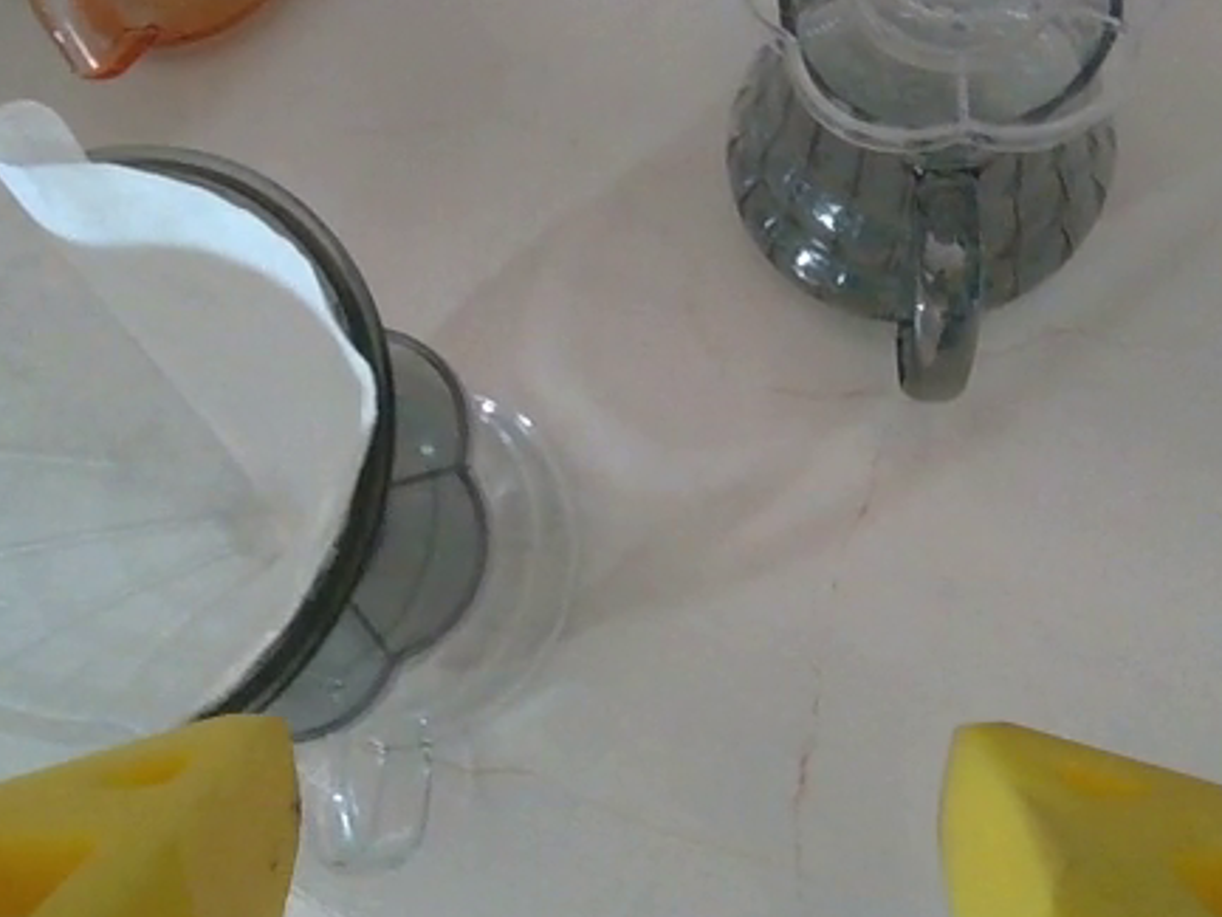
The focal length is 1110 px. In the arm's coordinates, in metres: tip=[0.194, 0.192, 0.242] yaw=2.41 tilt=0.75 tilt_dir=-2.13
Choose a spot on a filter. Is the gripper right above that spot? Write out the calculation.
Filter: pixel (21, 466)
Going straight down, the gripper lands at: (744, 715)
Error right in the image: about -0.122 m
Error up in the image: about 0.045 m
Image right, in the arm's axes = (cos(yaw), sin(yaw)) = (cos(2.41), sin(2.41)) = (-0.744, 0.668)
Image up, in the arm's axes = (-sin(yaw), cos(yaw)) = (-0.668, -0.744)
Move = error right * image right + error up * image up = -0.122 * (-0.744, 0.668) + 0.045 * (-0.668, -0.744) = (0.061, -0.115) m
Goal = tip + move = (0.194, 0.192) + (0.061, -0.115) = (0.255, 0.077) m
Distance to move = sqrt(0.061^2 + (-0.115)^2) = 0.130 m
Lined up (within 0.02 m)? 0.130 >= 0.02, so no
